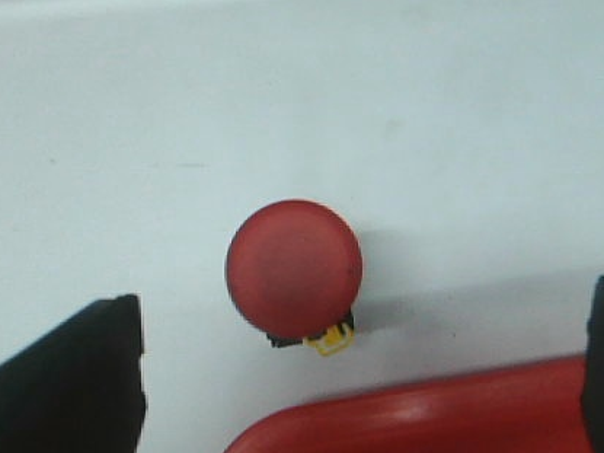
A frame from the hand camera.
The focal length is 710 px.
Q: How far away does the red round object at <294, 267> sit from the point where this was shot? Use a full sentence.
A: The scene depth at the red round object at <294, 267> is 204 mm.
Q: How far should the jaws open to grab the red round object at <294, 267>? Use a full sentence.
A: From the image, the width of the red round object at <294, 267> is estimated at 39 mm.
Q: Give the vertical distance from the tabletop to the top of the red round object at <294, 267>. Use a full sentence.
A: Measured up from the tabletop, the highest point of the red round object at <294, 267> is at 76 mm.
